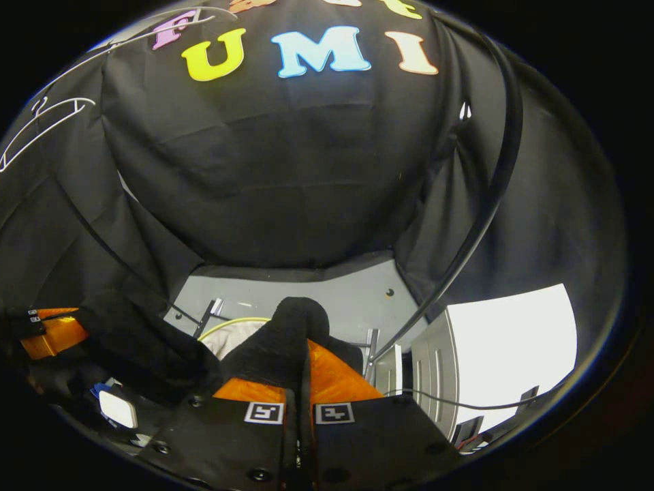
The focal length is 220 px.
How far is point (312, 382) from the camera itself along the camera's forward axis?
8.4 cm

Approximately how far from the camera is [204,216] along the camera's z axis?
2.987 feet

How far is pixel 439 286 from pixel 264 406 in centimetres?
32.4

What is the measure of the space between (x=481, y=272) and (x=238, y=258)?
1220mm

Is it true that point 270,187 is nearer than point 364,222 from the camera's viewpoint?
Yes

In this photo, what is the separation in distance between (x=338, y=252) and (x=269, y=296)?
0.47m

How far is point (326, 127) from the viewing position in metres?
0.70

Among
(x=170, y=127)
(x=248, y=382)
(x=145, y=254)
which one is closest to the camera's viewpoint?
(x=248, y=382)

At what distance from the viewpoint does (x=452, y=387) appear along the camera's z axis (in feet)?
0.91

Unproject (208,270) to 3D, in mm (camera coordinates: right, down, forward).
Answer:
(-749, 179, 1243)

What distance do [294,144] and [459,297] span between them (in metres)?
1.08

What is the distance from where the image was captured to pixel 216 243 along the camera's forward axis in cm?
103.5

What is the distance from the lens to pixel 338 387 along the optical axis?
80 mm

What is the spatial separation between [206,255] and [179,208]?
0.36 m

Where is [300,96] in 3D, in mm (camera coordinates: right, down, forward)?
(-71, -608, 613)

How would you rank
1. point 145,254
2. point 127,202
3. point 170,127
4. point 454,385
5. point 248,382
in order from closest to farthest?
point 248,382, point 454,385, point 170,127, point 127,202, point 145,254

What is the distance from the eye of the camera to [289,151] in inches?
29.78

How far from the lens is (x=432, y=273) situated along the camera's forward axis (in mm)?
1107

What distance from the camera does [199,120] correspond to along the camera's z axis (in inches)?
24.27

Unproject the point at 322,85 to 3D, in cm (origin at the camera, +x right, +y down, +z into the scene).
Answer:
(1.0, -64.8, 58.6)

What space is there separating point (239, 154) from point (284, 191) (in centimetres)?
25.6

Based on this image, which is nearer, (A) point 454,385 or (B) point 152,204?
(A) point 454,385

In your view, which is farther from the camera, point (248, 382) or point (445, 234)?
point (445, 234)
